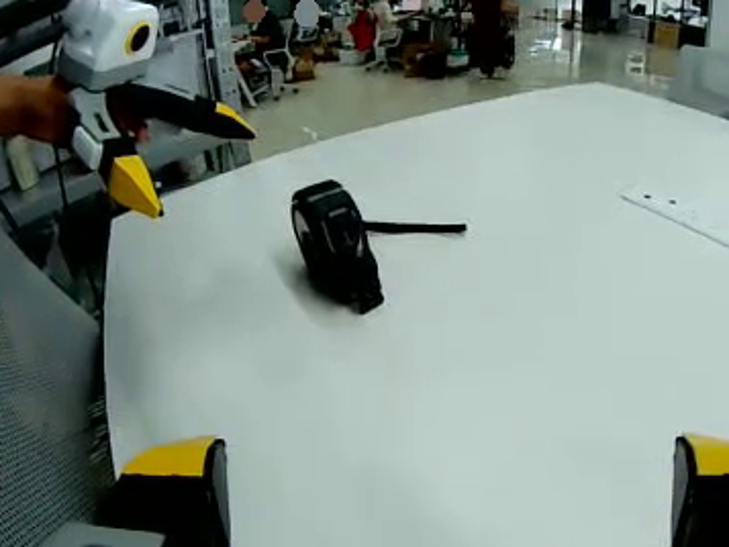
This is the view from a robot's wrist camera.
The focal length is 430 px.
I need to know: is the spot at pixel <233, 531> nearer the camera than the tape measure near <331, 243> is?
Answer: Yes
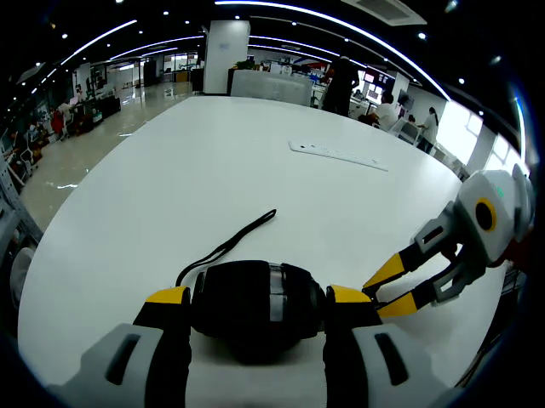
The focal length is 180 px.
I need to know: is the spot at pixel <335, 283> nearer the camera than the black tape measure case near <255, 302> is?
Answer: No
